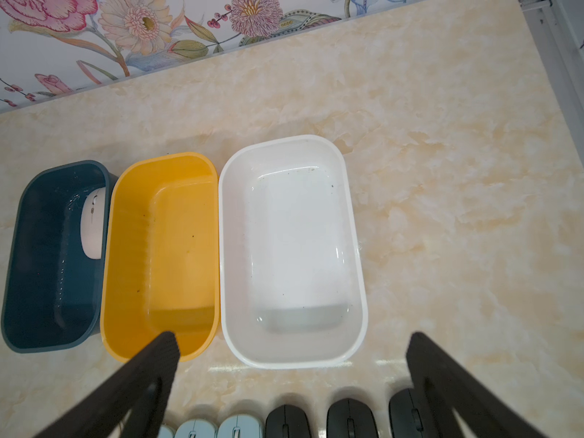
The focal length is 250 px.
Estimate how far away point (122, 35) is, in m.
0.434
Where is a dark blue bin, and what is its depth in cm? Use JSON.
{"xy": [50, 312], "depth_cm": 38.7}
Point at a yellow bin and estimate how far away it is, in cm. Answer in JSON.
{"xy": [162, 271], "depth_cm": 37.5}
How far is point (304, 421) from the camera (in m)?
0.282
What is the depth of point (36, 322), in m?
0.367
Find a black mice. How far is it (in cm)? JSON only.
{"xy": [350, 415], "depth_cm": 27.5}
